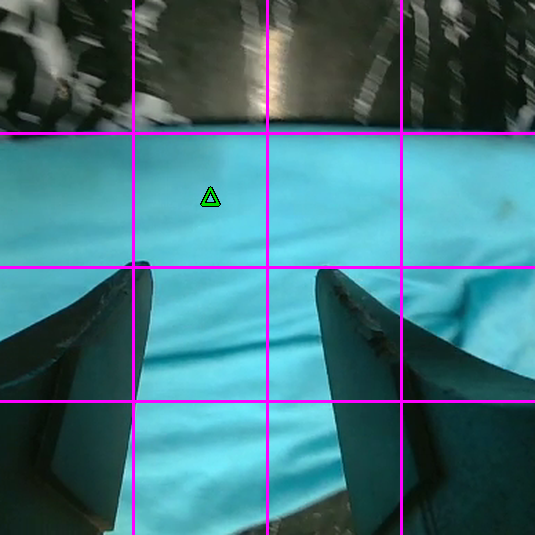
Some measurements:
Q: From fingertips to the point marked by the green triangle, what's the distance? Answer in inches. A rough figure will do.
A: 2
